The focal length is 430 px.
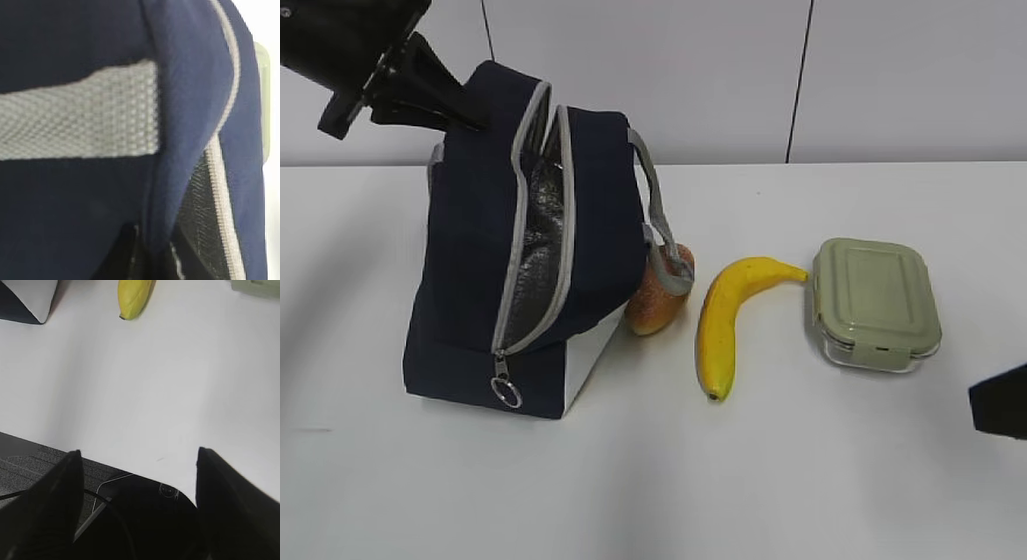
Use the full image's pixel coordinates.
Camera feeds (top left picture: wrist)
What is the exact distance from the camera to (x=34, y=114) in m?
0.09

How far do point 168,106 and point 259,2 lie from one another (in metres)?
0.54

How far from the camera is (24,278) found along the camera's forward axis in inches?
5.27

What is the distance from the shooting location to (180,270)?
0.296 ft

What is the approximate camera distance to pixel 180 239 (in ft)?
0.34

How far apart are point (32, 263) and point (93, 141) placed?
0.202 feet

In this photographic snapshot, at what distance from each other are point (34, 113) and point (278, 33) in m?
0.58

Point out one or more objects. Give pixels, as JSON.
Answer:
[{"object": "grey strap", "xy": [23, 124]}]

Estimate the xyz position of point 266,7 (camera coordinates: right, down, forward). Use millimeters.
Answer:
(170, -178, 588)

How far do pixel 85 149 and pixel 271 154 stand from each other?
557 millimetres

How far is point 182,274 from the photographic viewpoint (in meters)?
0.09

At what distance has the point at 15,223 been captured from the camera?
0.13 meters

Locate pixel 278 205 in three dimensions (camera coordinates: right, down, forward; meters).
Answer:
(0.200, 0.095, 0.631)

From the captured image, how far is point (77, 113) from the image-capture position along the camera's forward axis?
0.09 meters

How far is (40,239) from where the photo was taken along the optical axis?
0.13 metres
